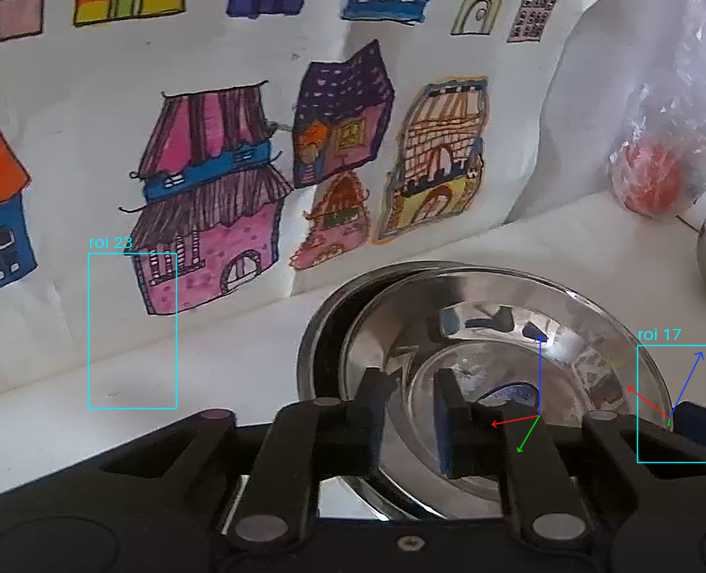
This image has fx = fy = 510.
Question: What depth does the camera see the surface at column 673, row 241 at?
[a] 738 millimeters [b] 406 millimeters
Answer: b

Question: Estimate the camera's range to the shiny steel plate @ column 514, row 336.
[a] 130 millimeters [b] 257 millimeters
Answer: b

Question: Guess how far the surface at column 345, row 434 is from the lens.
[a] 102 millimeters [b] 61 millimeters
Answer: a

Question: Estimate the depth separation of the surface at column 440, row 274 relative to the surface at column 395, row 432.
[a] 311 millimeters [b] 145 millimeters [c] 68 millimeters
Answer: c

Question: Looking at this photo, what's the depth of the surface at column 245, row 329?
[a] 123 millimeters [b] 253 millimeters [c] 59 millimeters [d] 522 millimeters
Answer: b

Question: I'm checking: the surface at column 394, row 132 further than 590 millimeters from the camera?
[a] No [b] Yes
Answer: a

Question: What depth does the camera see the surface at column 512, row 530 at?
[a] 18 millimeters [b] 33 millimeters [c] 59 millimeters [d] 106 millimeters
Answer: c

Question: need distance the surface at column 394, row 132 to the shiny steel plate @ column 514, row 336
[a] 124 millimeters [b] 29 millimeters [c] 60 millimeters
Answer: a

